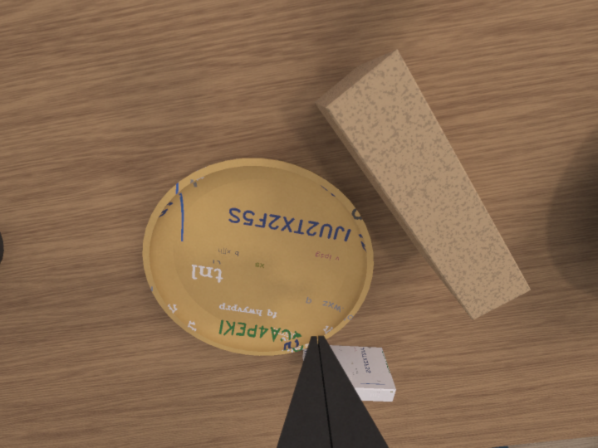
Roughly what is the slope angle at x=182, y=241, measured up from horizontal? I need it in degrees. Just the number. 0
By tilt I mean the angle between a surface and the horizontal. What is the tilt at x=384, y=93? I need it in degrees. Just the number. 0
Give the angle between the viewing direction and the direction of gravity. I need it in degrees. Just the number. 24
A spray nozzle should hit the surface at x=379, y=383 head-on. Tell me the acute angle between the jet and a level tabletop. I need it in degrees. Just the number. 0
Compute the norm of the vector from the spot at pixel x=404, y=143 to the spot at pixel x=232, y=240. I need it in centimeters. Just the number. 14
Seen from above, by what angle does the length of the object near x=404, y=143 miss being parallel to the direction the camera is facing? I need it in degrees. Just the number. 36
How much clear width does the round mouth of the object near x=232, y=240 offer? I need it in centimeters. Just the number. 15
